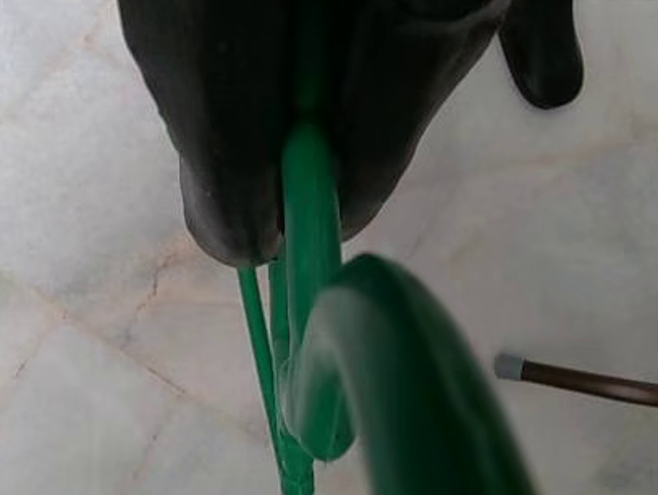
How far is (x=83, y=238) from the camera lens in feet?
2.055

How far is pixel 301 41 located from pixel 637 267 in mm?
733

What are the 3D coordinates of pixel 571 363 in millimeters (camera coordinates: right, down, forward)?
(254, 122, 703)

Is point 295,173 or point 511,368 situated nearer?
point 295,173

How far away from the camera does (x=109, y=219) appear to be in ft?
2.068

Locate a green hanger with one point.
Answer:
[312, 287]

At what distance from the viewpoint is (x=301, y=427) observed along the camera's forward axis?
82mm

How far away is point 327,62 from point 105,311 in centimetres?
61.5

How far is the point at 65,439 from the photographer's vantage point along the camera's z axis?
62.4 cm

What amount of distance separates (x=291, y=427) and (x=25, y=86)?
2.086ft

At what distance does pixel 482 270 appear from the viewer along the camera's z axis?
2.256ft

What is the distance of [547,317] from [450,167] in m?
0.189

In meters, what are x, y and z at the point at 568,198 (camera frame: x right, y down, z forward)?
(0.249, -0.052, 0.704)

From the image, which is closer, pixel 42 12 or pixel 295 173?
pixel 295 173

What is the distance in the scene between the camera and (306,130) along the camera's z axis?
6.7 centimetres

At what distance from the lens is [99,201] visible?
629 mm

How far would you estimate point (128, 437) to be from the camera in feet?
2.080
